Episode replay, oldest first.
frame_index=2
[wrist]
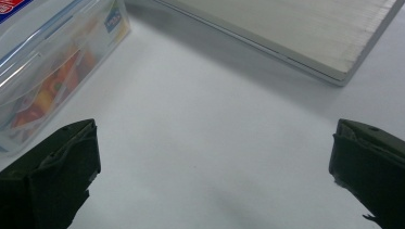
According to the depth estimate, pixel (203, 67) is 23.1 cm from the camera.
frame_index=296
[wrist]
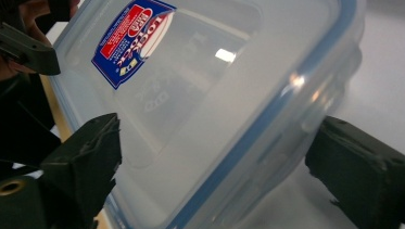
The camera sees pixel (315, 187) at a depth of 12.2 cm.
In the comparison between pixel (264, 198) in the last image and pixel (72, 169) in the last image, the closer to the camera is pixel (72, 169) in the last image.
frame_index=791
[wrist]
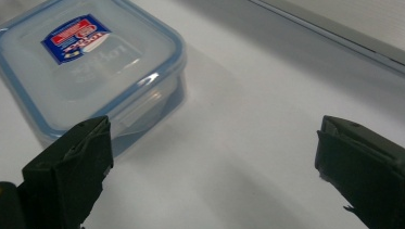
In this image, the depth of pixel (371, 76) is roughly 17.3 cm.
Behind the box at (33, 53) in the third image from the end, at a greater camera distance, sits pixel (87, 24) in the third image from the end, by 3.7 cm.
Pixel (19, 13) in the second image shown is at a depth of 19.2 cm.
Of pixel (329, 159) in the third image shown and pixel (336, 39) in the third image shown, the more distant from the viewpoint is pixel (336, 39) in the third image shown.
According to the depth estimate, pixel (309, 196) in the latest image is 13.4 cm from the camera.
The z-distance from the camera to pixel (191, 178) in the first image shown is 16.8 cm.
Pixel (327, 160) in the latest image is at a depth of 8.4 cm.
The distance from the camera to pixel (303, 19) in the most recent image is 19.8 cm.
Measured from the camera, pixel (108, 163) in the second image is 7.6 cm away.
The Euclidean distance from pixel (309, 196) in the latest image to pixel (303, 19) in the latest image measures 14.3 cm.
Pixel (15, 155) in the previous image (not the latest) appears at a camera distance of 41.2 cm.
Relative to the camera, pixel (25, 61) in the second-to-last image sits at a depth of 16.0 cm.
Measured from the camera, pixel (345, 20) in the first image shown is 24.1 cm away.
